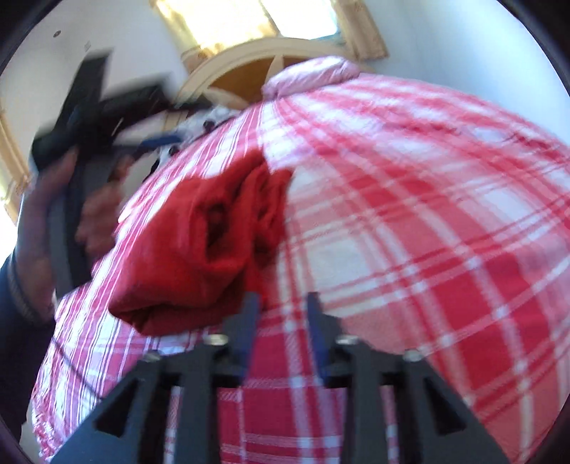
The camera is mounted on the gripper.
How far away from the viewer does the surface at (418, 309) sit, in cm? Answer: About 10.5 centimeters.
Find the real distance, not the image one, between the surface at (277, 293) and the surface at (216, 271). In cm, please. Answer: About 4.7 centimeters.
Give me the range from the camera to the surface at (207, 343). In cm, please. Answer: About 7.4 centimeters.
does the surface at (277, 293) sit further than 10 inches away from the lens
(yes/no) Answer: No.
